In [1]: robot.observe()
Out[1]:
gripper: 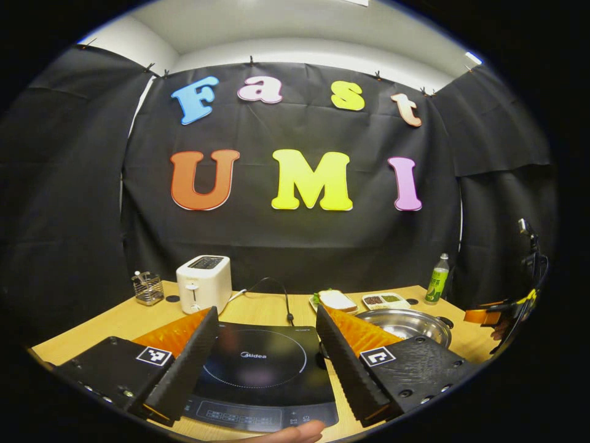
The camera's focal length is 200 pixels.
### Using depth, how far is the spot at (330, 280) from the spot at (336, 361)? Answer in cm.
about 75.5 centimetres

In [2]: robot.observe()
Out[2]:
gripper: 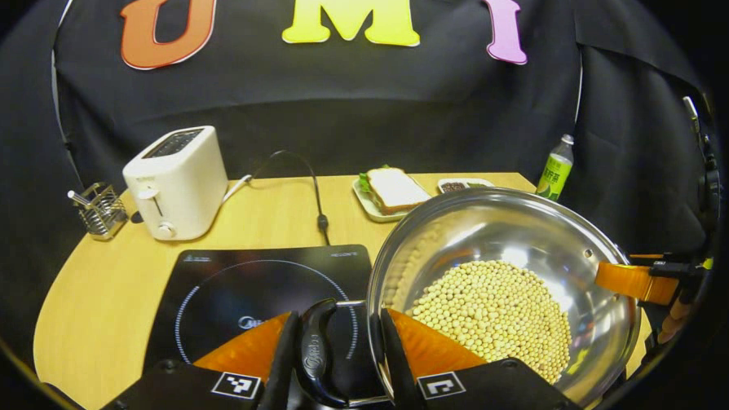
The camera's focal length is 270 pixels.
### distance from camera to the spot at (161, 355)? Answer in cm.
about 15.3 centimetres

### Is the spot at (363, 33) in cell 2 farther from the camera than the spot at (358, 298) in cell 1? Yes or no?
no

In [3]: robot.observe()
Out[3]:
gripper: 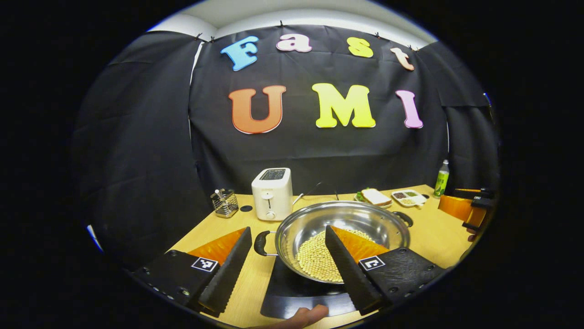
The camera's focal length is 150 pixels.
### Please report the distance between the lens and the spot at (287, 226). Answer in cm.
about 28.2 centimetres

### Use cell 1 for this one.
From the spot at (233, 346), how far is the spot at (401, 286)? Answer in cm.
about 79.6 centimetres

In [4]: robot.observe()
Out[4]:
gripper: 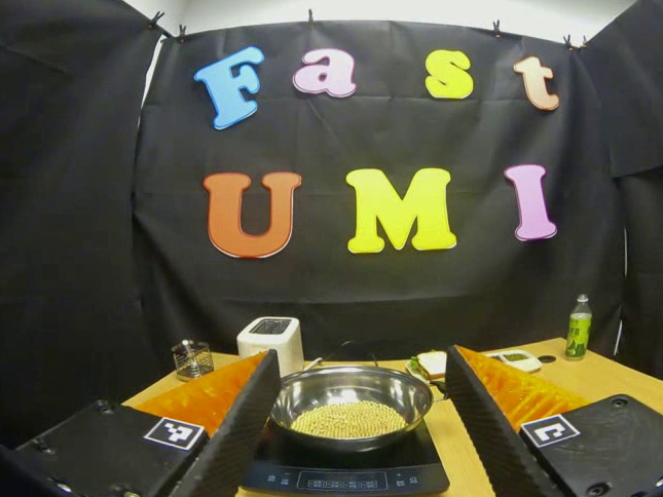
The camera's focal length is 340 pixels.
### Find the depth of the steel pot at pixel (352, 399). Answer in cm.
about 51.4 centimetres

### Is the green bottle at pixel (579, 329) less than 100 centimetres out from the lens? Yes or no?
yes

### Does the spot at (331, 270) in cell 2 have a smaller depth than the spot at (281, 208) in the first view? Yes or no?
yes

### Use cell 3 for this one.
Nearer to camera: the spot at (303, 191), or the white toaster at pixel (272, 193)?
the white toaster at pixel (272, 193)

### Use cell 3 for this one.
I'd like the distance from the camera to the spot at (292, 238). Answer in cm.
about 27.2 centimetres

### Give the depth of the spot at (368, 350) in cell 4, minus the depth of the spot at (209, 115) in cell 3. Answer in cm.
28.8 centimetres

